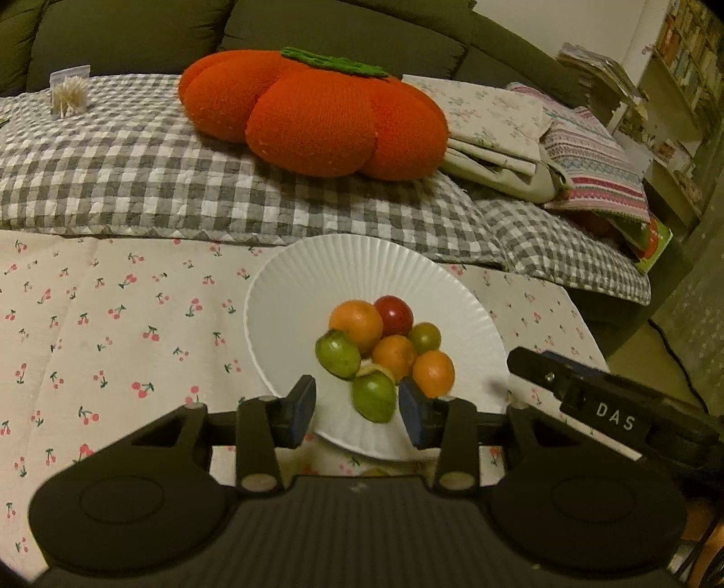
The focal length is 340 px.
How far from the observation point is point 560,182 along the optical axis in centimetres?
49.7

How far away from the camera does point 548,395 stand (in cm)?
30.6

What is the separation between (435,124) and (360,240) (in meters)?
0.177

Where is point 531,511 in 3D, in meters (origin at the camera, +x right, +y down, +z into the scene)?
(0.032, 0.038, 0.047)

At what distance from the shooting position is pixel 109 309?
22.3cm

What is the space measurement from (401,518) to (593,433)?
359mm

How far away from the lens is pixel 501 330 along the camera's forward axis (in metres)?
0.355

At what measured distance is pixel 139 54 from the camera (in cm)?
47.9

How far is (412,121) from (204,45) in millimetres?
611

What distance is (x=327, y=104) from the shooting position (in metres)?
0.282

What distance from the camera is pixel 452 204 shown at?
0.437 meters

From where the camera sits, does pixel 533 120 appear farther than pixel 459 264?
Yes

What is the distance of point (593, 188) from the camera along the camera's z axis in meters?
0.509

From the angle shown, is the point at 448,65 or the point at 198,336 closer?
the point at 198,336

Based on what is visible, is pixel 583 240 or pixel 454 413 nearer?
pixel 454 413

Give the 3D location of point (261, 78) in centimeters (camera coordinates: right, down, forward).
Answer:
(-9.7, -22.9, 27.6)

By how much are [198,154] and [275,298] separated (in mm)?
194
